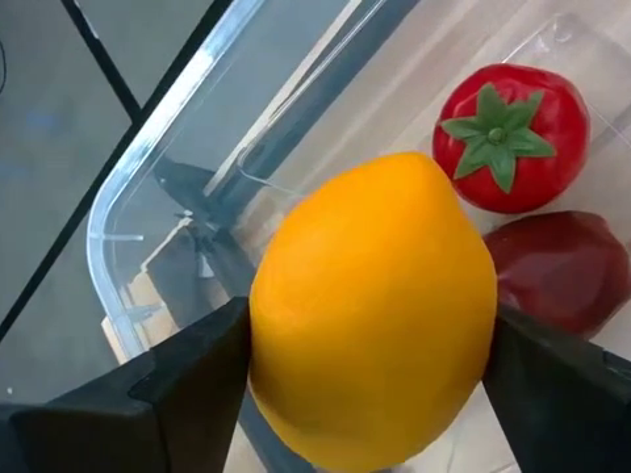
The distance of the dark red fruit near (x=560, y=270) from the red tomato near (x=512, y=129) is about 62 millimetres.
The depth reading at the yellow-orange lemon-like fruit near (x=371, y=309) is 81 millimetres.
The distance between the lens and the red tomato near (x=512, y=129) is 177 millimetres.
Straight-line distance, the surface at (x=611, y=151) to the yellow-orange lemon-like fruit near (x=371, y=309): 199 millimetres.
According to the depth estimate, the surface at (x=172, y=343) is 79 millimetres from the camera.
